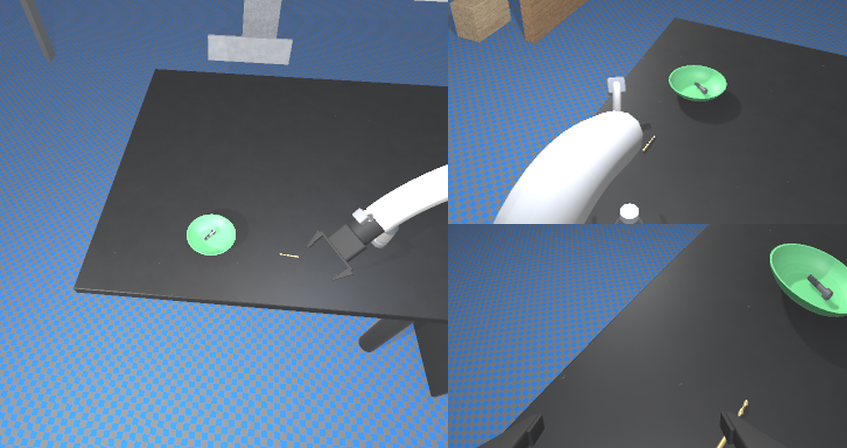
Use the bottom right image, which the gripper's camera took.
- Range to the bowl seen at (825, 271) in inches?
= 14.3
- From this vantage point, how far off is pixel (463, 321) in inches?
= 59.4
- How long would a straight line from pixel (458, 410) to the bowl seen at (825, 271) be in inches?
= 58.3
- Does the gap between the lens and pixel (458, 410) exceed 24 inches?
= Yes.
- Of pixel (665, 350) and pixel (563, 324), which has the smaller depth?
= pixel (665, 350)
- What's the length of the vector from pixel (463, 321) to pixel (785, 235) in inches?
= 68.3
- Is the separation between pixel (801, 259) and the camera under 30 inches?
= Yes.
